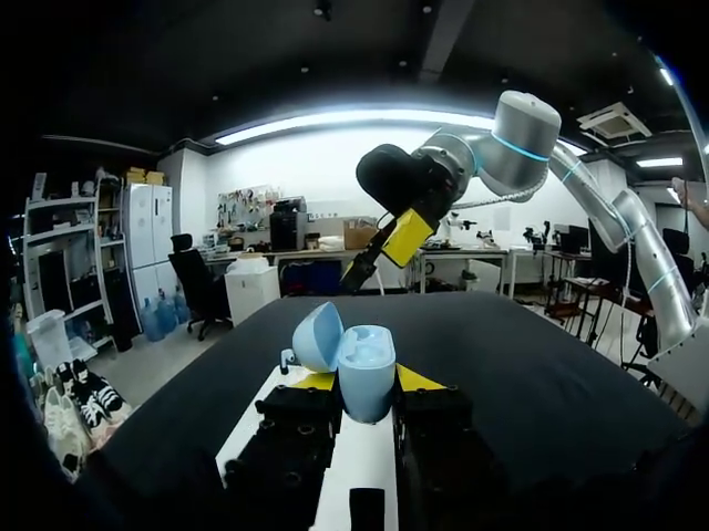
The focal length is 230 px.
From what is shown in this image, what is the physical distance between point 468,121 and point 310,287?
116.75 inches

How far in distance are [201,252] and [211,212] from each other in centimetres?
80.0

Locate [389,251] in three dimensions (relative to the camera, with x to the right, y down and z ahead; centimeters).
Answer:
(1.3, -1.9, 16.2)

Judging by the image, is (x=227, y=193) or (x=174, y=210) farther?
(x=227, y=193)

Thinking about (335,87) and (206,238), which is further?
(206,238)

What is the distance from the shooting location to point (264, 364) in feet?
1.031

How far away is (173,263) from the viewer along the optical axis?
1.671 meters

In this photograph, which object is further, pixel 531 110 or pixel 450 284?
pixel 450 284

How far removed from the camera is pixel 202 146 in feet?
8.651

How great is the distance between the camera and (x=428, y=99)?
2259mm

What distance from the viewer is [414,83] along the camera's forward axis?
215.5 centimetres

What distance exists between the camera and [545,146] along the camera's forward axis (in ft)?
0.672

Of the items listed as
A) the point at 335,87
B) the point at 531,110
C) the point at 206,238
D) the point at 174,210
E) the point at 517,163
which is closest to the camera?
the point at 531,110

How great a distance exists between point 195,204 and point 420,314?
12.672ft

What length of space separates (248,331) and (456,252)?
206.9cm

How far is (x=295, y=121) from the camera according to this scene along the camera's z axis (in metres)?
2.347

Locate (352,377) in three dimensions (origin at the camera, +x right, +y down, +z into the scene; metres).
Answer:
(-0.007, 0.040, 0.089)

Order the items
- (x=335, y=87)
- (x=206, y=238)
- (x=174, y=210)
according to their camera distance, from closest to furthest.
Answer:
(x=335, y=87), (x=174, y=210), (x=206, y=238)

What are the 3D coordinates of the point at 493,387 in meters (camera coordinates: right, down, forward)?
(0.154, 0.137, 0.242)

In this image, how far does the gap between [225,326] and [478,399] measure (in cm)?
273.6

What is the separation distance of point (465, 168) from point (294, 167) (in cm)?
323.2

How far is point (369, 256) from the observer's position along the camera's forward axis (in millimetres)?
270

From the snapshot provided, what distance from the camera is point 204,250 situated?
2738mm
